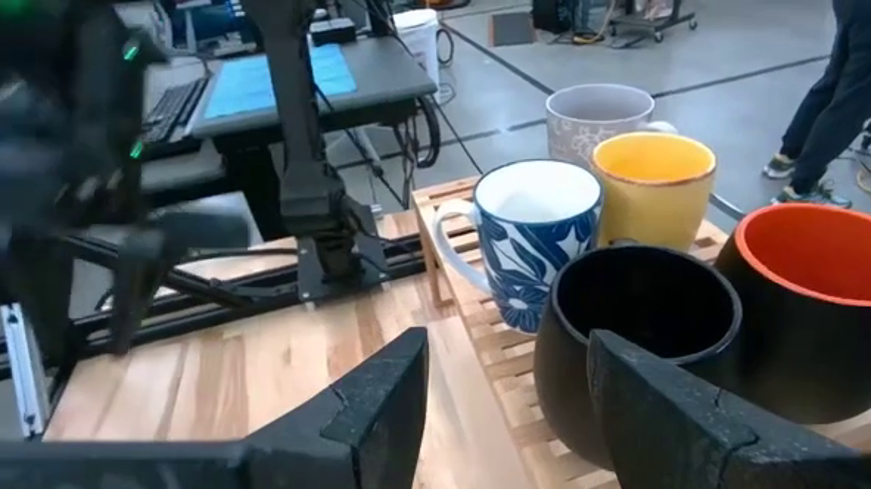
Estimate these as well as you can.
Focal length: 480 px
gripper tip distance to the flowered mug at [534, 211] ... 21.7cm.
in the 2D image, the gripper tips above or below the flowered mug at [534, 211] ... Below.
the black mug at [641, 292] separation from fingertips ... 18.7cm.
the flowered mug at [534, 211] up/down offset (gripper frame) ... Down by 2.1cm.
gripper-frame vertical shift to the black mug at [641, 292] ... Down by 5.3cm.
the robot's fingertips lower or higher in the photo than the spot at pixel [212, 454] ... Higher.
